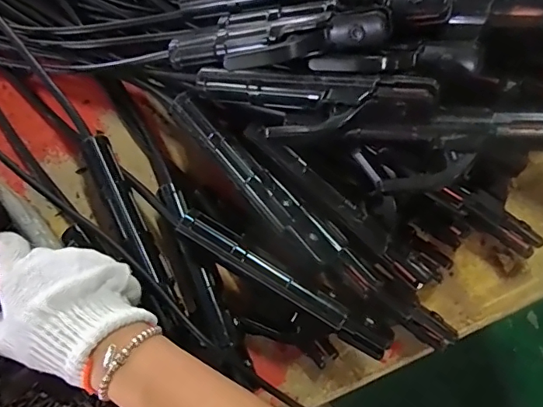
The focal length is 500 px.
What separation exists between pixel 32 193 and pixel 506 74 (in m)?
0.45

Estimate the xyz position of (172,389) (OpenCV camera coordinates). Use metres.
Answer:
(-0.061, 0.115, 0.305)

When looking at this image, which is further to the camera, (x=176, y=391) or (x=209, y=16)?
(x=209, y=16)

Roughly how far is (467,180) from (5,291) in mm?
392

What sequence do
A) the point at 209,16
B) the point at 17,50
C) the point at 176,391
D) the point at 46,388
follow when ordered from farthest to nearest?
the point at 17,50
the point at 209,16
the point at 46,388
the point at 176,391

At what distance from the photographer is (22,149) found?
50.5 centimetres

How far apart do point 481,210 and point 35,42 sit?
470 millimetres

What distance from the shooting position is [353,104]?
359 millimetres

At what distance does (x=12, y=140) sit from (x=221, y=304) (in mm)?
282

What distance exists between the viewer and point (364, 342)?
15.46 inches

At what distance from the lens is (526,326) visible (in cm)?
128.1

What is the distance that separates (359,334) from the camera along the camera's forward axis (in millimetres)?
390

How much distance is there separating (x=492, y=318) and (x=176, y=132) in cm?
36.1

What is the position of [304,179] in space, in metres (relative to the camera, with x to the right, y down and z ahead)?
(0.028, -0.020, 0.414)

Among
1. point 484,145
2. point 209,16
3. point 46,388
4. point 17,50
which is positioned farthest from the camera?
point 17,50

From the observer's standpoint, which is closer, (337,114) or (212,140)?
(337,114)

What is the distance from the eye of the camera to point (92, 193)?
0.47 metres

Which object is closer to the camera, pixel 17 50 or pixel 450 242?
pixel 450 242

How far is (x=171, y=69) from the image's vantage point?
45.6 cm

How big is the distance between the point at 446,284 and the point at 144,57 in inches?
13.95

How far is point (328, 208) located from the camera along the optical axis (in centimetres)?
41.3

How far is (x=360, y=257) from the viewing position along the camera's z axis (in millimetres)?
406

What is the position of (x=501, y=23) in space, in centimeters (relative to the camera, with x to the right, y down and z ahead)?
(17.0, -13.3, 37.1)
